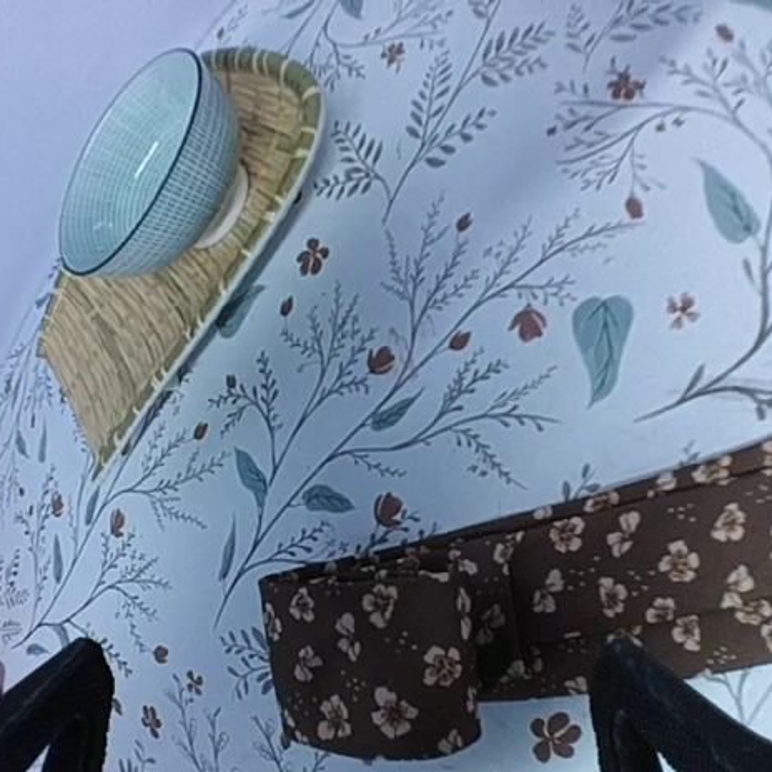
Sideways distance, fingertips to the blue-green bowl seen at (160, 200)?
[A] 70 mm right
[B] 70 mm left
B
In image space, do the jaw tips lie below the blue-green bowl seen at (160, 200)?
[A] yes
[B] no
A
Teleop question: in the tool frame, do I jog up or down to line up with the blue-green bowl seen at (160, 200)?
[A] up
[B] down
A
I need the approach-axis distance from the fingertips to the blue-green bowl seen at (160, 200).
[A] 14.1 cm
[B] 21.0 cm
A
